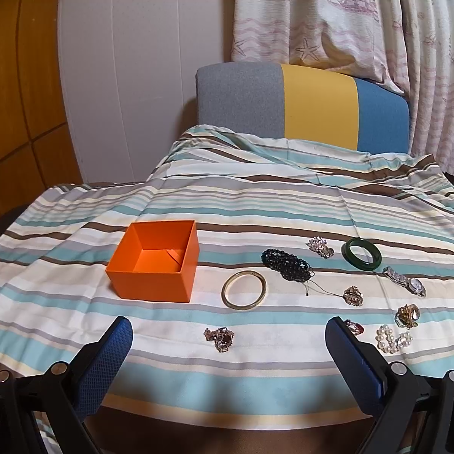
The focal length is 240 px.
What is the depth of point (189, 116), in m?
1.160
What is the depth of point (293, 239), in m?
0.383
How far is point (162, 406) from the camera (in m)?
0.190
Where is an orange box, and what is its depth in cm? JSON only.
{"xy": [154, 259], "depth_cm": 34.3}
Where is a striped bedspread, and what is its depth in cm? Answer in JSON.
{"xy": [264, 416], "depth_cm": 18.3}
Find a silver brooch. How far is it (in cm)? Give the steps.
Position in the image: (317, 244)
Edges: (309, 239), (333, 254)
Size in pixels = sqrt((333 - 309)^2 + (254 - 239)^2) = 28 px
True size ≈ 4.7 cm
Depth = focal length * true size / size in pixels = 240 * 4.7 / 28 = 40.3 cm
